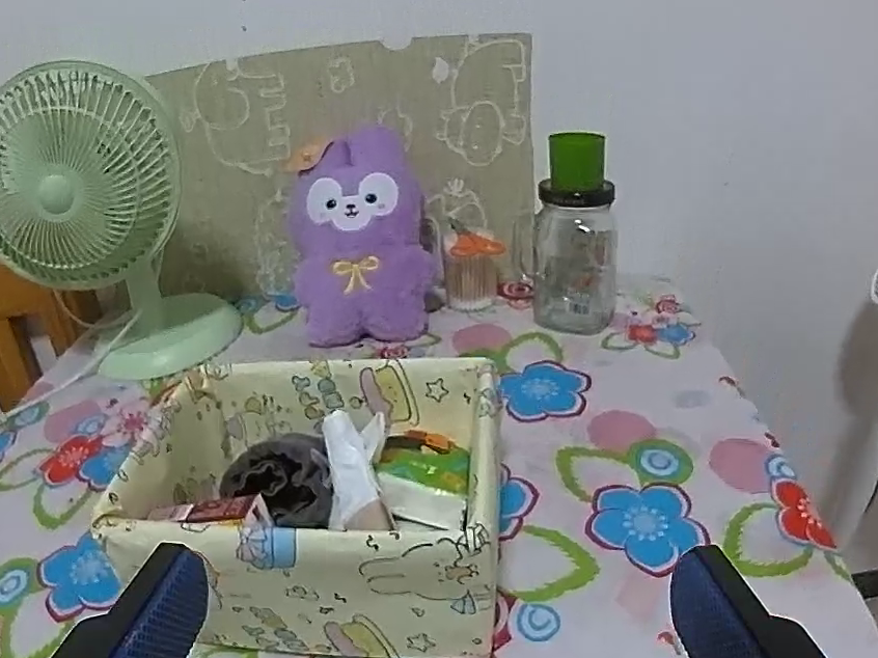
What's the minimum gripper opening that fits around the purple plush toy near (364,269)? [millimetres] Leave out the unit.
126
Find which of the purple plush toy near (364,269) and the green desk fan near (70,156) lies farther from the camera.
purple plush toy
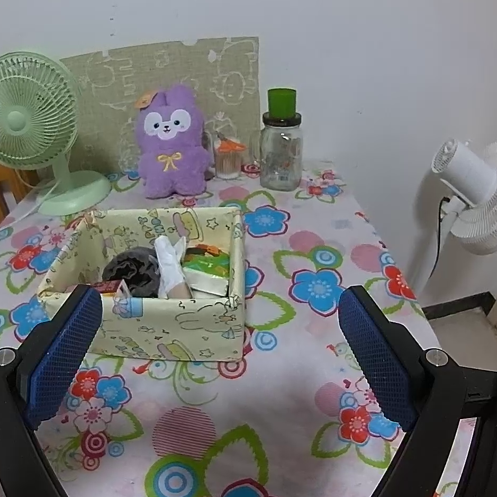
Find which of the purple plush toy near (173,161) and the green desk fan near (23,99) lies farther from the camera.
purple plush toy
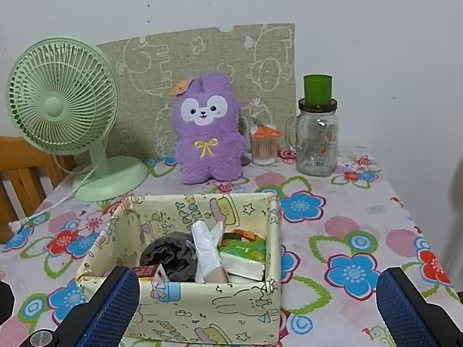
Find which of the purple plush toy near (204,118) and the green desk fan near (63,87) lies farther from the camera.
purple plush toy
